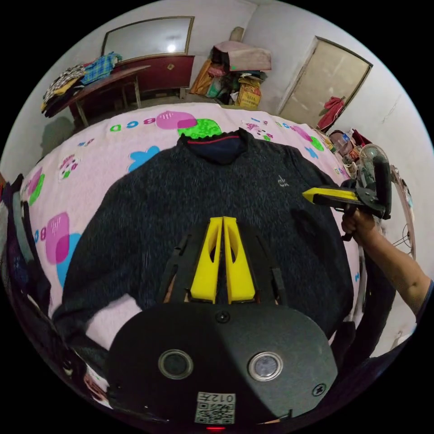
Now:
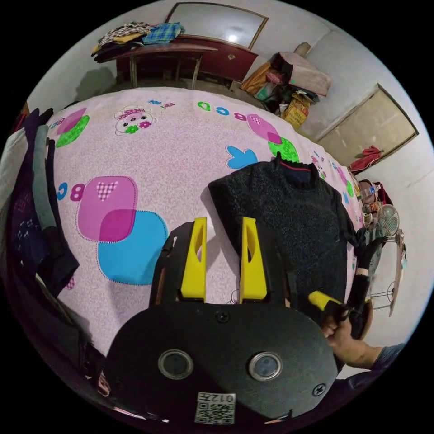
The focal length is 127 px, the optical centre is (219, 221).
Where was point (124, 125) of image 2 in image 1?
[62, 172]
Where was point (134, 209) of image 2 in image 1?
[68, 234]
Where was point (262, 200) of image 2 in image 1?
[160, 188]
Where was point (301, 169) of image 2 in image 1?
[222, 139]
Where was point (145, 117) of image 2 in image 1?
[74, 160]
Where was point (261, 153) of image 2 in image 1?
[166, 144]
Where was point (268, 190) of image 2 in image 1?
[169, 175]
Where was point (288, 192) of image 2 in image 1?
[197, 167]
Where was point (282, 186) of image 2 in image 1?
[188, 164]
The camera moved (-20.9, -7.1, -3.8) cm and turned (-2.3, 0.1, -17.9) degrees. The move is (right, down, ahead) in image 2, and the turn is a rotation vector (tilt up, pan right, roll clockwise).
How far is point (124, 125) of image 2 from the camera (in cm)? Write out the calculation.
Match in image 1: (62, 172)
Lens distortion: too large to triangulate
Depth by eye ≈ 23.8 cm
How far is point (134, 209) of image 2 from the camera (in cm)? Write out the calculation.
Match in image 1: (68, 234)
Lens distortion: too large to triangulate
Depth by eye ≈ 21.7 cm
